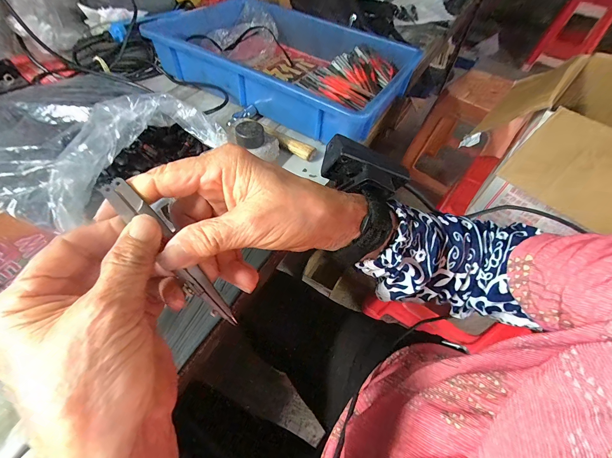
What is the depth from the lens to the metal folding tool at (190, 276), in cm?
16.8
